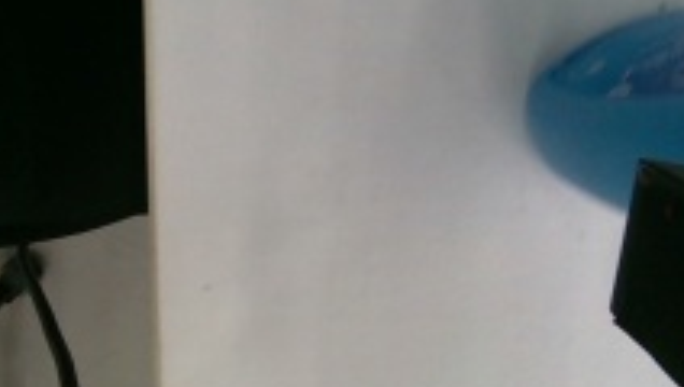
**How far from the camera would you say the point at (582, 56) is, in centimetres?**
The depth is 26.5 centimetres.

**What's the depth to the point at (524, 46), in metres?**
The depth is 0.271 metres.

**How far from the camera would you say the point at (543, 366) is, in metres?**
I'd say 0.307 metres.

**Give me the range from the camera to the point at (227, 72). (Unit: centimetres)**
26.2 centimetres, roughly.

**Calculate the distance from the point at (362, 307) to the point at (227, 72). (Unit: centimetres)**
Somewhere around 11.0 centimetres.

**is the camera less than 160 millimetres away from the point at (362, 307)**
nope

